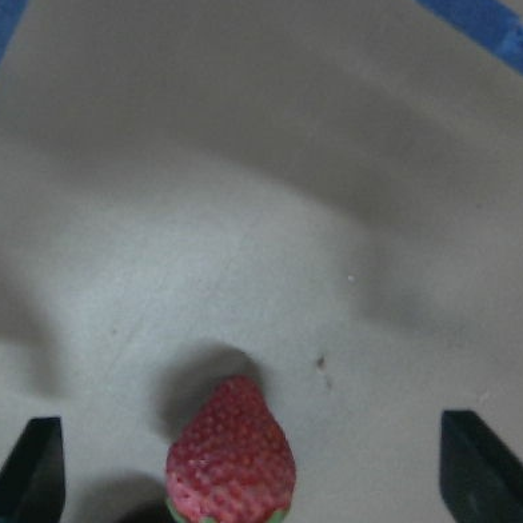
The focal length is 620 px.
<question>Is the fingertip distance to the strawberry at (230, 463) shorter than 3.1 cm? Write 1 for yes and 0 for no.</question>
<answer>1</answer>
